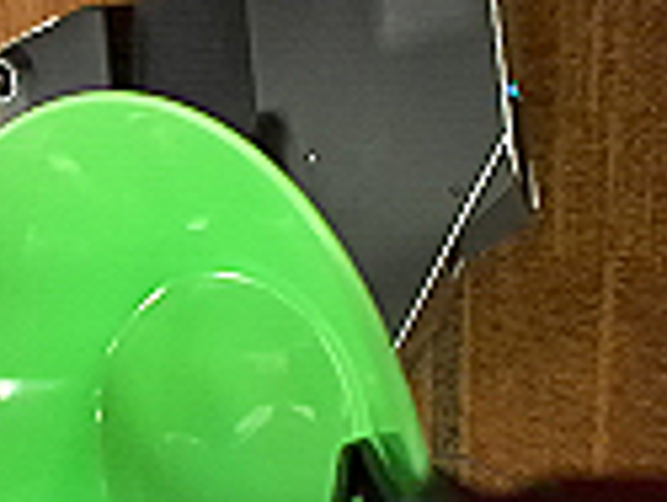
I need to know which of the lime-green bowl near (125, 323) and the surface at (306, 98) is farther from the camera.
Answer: surface at (306, 98)
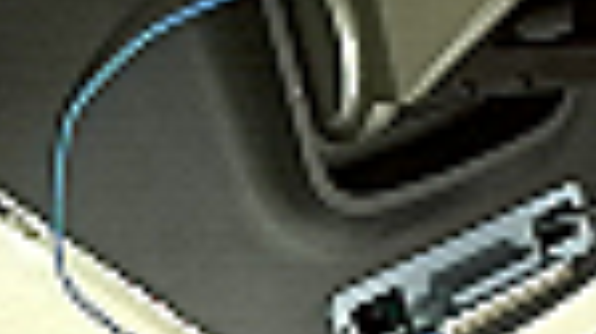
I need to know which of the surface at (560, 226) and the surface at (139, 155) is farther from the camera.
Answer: surface at (560, 226)
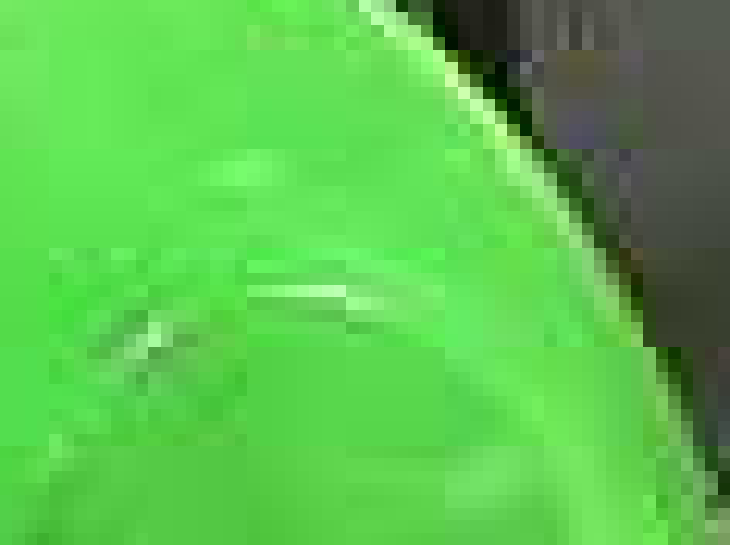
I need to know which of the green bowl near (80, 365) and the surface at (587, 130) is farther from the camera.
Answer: surface at (587, 130)
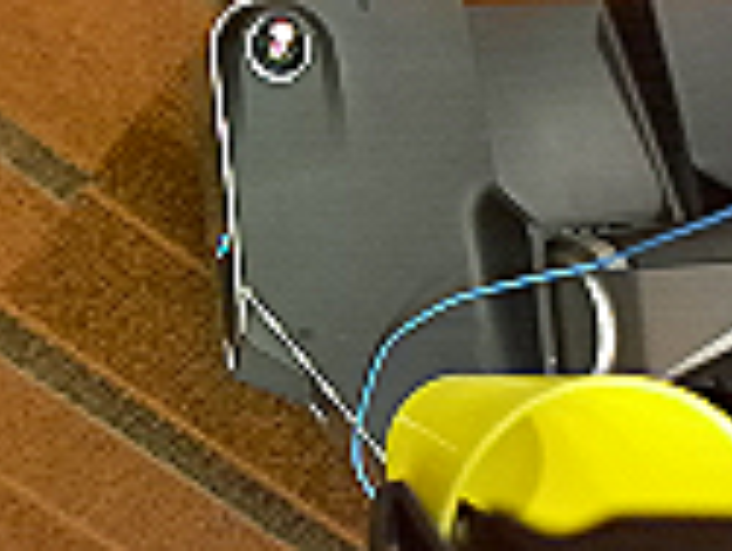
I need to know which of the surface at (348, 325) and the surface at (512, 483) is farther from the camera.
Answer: surface at (348, 325)
